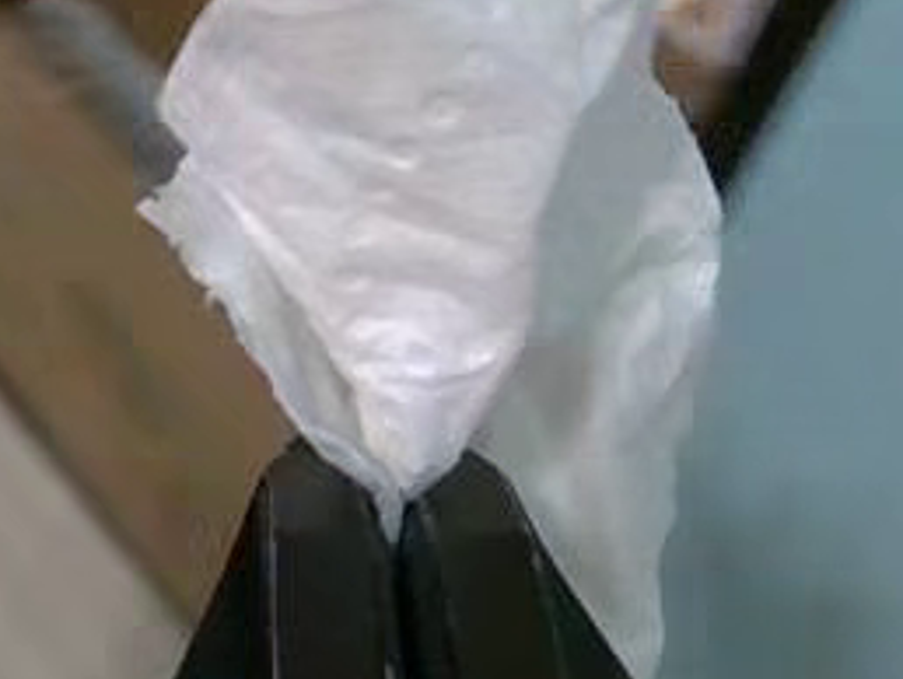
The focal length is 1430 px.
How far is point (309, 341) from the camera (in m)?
0.101
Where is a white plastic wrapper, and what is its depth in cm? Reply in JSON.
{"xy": [442, 204], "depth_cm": 10.0}
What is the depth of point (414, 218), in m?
0.100
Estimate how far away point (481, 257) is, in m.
0.099
